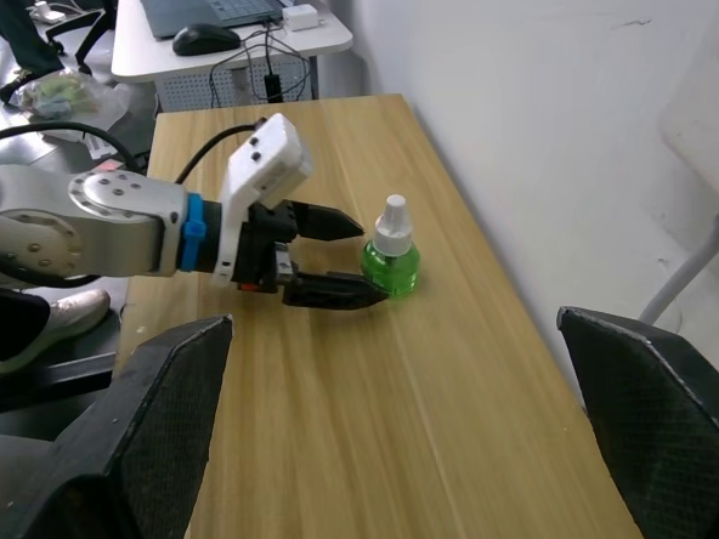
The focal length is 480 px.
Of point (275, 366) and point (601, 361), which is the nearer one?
point (601, 361)

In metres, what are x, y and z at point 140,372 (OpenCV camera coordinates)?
(-0.035, 0.016, 0.074)

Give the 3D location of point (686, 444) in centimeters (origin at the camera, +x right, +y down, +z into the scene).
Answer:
(4.6, 2.5, 6.6)

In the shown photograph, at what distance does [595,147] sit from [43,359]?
3.492 feet

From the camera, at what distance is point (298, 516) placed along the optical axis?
10.02 inches

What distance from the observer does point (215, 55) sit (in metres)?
0.815

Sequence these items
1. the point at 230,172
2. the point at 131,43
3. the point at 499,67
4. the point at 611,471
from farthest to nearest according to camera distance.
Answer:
the point at 131,43
the point at 499,67
the point at 230,172
the point at 611,471

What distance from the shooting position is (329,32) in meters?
0.915

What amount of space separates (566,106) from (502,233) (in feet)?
0.454

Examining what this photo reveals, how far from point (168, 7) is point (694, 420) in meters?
1.089

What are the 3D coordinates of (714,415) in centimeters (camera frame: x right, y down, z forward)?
(4.7, 2.0, 6.2)

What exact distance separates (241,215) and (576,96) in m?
0.234

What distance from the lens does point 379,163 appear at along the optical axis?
523mm

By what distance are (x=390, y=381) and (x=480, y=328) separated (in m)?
0.088

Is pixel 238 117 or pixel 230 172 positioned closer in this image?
pixel 230 172

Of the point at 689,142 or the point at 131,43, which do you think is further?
the point at 131,43

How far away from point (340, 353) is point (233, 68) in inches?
26.92

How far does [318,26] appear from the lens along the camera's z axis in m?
0.932

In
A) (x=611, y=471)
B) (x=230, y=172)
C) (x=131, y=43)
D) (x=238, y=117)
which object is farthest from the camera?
(x=131, y=43)

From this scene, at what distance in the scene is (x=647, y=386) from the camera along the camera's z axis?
2.93 inches

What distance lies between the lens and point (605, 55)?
282mm

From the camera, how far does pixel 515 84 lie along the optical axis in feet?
1.268

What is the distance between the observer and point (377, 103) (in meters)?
0.635
